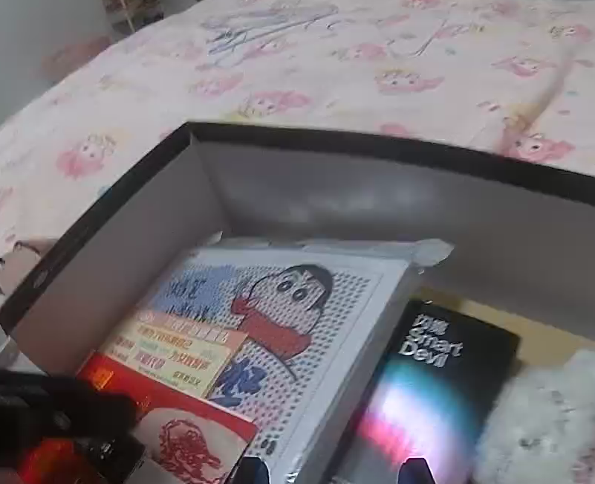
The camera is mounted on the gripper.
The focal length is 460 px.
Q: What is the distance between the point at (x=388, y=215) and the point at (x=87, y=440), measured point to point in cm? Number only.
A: 19.0
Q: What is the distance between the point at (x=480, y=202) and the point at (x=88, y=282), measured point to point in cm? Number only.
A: 21.4
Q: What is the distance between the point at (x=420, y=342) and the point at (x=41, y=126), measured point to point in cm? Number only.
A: 84.4
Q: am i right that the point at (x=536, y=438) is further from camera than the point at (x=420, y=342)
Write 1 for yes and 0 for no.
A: 0
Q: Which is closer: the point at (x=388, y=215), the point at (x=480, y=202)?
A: point at (x=480, y=202)
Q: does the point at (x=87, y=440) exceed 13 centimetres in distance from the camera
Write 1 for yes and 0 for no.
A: 1
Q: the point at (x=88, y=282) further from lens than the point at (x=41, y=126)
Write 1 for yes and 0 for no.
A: 0
